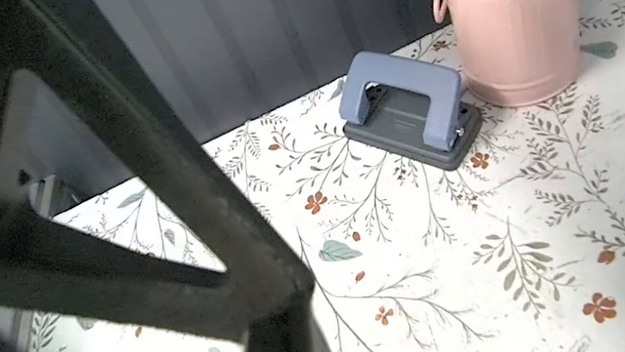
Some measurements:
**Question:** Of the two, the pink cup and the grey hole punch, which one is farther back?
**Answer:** grey hole punch

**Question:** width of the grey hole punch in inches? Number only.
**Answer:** 2.6

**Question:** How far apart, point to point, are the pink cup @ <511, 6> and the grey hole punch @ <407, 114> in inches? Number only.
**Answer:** 4.4

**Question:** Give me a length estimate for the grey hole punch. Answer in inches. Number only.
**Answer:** 4.3

